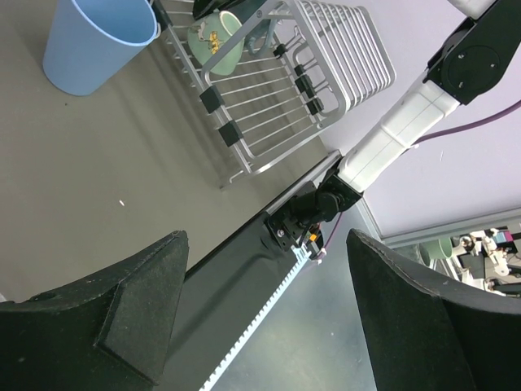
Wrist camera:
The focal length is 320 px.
Of the two upright gridlines in a rule-of-thirds overlay, which one, left or right, is more distant from the blue tumbler?
Answer:
Right
Which of the blue tumbler or the teal-green mug would come nearer the other if slid rightward in the camera's view?
Answer:
The blue tumbler
